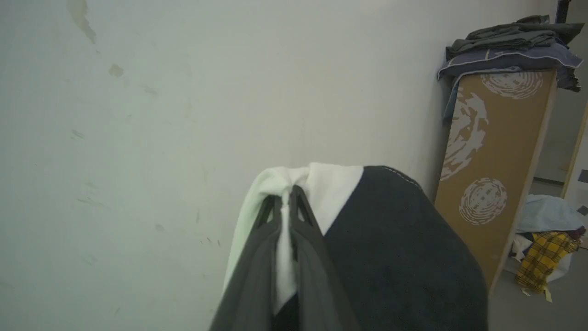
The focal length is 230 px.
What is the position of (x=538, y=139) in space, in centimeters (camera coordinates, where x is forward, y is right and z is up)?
(60.6, 70.2, 6.5)

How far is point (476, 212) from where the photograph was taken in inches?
29.92

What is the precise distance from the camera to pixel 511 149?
25.97 inches

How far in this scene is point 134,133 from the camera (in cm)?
31.1

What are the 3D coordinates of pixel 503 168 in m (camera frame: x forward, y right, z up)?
(0.688, 0.666, -0.019)

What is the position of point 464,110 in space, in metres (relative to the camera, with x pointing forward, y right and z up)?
(0.729, 0.569, 0.171)

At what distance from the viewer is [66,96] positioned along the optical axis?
0.263 m

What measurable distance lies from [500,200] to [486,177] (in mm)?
84

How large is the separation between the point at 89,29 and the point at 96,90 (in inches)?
2.86

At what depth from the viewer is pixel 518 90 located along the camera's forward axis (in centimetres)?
61.9

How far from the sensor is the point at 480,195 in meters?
0.744

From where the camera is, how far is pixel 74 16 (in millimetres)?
249

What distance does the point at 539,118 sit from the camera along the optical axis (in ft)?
1.959

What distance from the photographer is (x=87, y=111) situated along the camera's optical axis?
0.276 m
